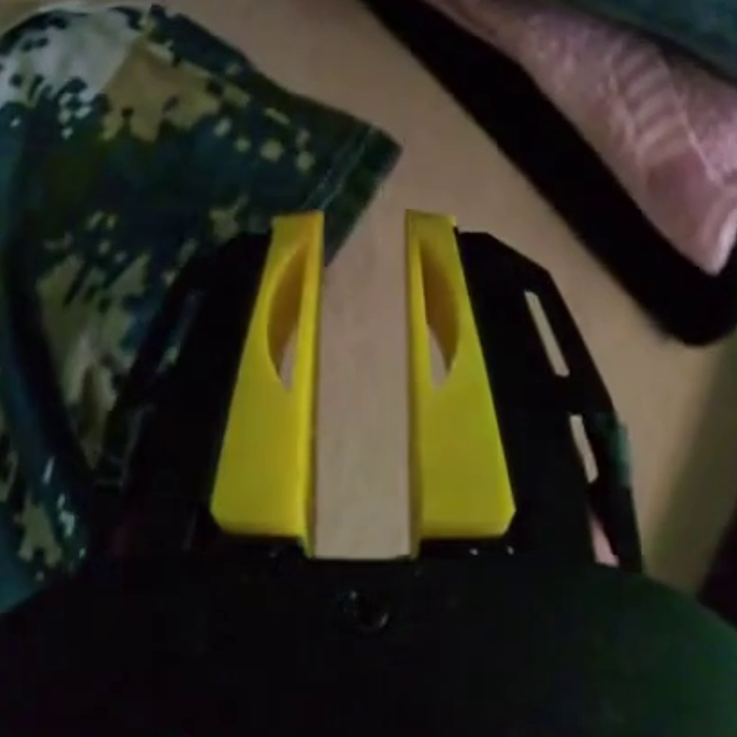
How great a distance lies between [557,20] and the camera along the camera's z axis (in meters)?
0.150

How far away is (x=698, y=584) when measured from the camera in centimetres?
22.6

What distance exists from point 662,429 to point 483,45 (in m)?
0.186

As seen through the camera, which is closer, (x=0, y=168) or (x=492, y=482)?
(x=492, y=482)

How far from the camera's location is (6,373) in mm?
183

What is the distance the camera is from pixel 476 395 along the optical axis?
0.259 ft

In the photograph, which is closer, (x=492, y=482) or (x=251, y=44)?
(x=492, y=482)

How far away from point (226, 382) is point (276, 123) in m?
0.140

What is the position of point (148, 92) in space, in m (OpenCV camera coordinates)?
(-0.093, -0.109, 0.174)

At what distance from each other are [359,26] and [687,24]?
0.131 metres

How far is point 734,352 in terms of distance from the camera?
0.691ft

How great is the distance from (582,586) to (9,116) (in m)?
0.252

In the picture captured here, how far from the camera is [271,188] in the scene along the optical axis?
0.184 m

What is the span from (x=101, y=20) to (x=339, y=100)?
0.116m

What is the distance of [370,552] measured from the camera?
206mm

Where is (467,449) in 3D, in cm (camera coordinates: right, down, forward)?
(1.4, 1.2, 7.3)

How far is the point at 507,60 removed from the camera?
0.567 ft

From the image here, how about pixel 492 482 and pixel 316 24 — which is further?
pixel 316 24

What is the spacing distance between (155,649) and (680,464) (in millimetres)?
235

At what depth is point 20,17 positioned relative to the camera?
0.157 m

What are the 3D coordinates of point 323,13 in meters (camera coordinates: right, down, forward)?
(-0.019, -0.147, 0.175)
